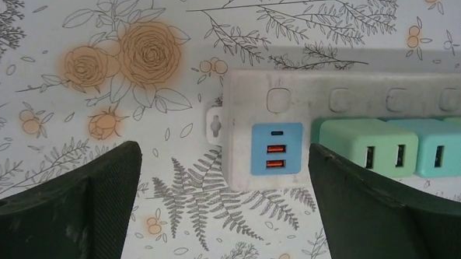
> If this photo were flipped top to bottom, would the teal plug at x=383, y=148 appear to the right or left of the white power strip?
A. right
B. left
A. right
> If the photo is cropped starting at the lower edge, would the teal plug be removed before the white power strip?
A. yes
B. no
A. yes
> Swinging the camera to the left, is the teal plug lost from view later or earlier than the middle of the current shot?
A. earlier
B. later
A. earlier
